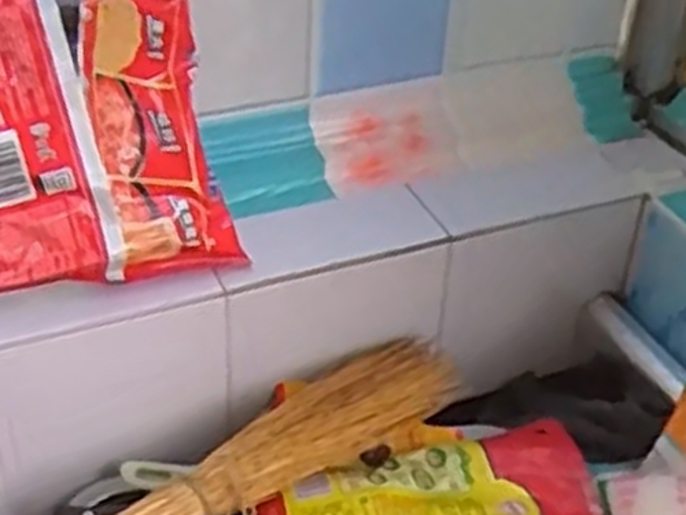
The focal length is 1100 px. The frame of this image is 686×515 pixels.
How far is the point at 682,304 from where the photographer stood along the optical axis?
0.736 metres

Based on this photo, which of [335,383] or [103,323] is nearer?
[103,323]

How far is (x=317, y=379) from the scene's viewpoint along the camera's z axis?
27.65 inches

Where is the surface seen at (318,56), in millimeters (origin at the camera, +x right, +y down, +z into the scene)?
(-16, -130, 711)

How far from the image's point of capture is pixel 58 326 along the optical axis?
61.1 cm

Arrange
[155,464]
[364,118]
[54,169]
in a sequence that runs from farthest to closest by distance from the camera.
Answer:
[364,118]
[155,464]
[54,169]

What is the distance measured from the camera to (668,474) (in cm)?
63.6

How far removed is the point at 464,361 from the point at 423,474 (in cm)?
12.2

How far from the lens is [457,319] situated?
2.435ft

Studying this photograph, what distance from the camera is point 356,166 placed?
2.444 ft

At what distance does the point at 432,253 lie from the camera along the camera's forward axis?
0.691 metres

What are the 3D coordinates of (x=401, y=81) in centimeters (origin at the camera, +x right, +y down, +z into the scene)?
(4.0, -11.9, 74.2)

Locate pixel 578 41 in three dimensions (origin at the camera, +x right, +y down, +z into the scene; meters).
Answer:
(0.170, -0.155, 0.788)

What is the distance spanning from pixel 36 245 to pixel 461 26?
32.5 cm

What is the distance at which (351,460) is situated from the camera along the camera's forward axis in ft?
2.211

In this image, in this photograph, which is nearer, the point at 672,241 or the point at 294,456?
the point at 294,456

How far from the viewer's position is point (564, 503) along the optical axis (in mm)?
656

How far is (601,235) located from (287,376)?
23.2 cm

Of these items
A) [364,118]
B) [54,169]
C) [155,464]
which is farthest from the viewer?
[364,118]

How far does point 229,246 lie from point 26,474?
0.588 ft

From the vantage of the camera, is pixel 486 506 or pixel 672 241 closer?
pixel 486 506

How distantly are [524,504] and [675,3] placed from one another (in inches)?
14.44

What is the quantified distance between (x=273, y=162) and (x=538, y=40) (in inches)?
8.37
